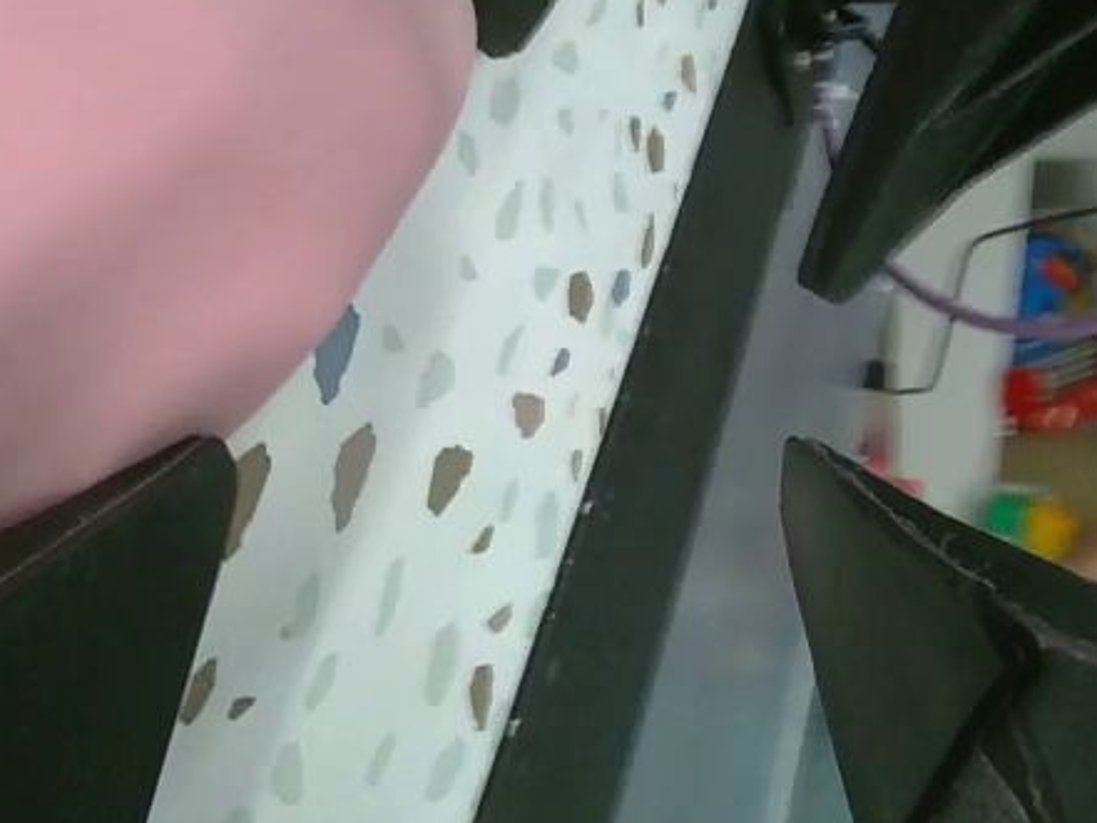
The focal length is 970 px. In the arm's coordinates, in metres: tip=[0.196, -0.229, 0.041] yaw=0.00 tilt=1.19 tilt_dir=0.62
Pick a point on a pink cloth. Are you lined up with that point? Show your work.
Pink cloth: at (105, 28)
Where the gripper would land if lowered vertically: (276, 408)
Gap right in the image ≈ -0.038 m
Gap up in the image ≈ 0.063 m
Image right, in the arm's axes = (cos(yaw), sin(yaw)) = (cos(0.00), sin(0.00)) = (1.000, 0.000)
Image up, in the arm's axes = (-sin(yaw), cos(yaw)) = (0.000, 1.000)
Move = gap right × image right + gap up × image up = -0.038 × (1.000, 0.000) + 0.063 × (0.000, 1.000) = (-0.038, 0.063) m
Target = tip + move = (0.196, -0.229) + (-0.038, 0.063) = (0.158, -0.166) m
Length of the move = √((-0.038)² + 0.063²) = 0.074 m
Lined up (within 0.02 m)? 0.074 ≥ 0.02, so no
